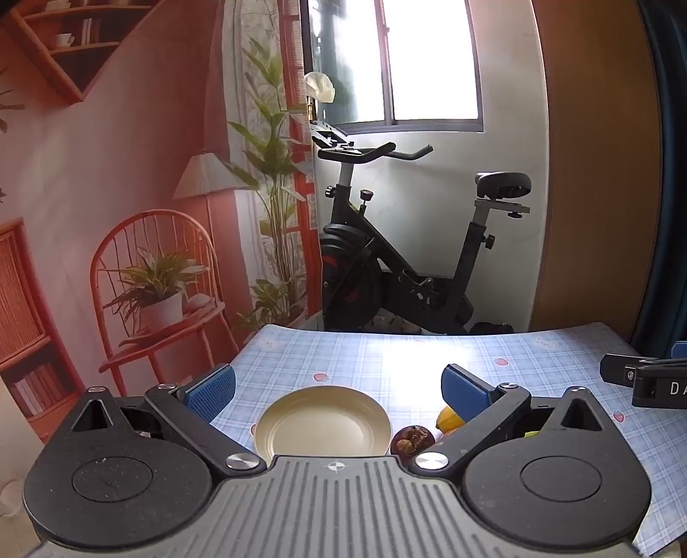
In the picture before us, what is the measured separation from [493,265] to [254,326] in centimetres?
103.4

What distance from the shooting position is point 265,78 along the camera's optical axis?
0.913 metres

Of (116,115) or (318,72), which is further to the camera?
(318,72)

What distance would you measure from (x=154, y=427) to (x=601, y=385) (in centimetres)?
66.2

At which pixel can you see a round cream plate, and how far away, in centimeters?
[324,423], 45.5 centimeters

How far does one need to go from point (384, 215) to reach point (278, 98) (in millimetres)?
760

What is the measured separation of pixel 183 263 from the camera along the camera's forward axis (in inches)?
32.91

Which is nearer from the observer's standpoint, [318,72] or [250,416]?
[250,416]

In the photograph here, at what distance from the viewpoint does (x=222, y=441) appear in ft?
0.221

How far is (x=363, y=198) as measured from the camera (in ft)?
4.074

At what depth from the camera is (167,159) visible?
717 millimetres

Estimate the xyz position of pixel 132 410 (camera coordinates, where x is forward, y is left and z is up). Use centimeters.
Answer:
(8.0, 6.4, -3.8)

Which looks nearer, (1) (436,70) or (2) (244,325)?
(2) (244,325)

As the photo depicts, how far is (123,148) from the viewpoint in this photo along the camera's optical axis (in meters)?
0.602

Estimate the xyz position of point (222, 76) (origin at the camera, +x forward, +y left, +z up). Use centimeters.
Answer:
(77.9, 35.1, 65.5)

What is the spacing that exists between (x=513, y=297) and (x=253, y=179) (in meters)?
1.191

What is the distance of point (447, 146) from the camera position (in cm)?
122.2

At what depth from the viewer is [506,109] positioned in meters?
1.032
